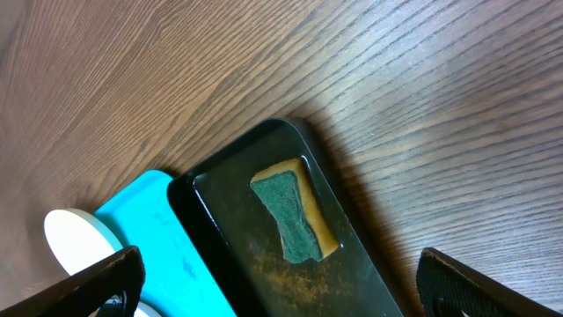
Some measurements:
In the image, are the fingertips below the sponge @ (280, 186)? Yes.
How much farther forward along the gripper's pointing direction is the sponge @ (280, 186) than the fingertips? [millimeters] Still 150 millimeters.
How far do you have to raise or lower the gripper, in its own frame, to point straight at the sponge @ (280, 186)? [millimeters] You'd move 58 millimeters down.
